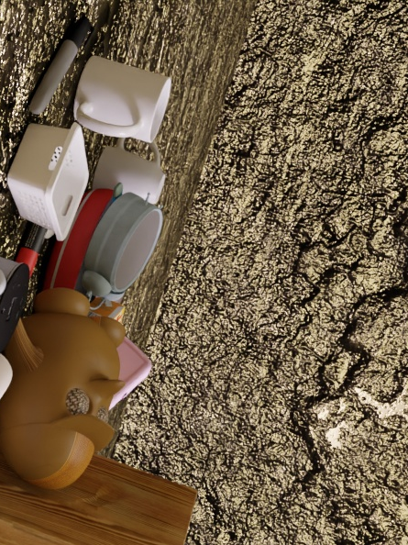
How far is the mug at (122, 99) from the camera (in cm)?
93.6
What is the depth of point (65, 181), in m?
0.999
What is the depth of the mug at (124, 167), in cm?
119.0
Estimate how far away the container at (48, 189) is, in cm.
83.2
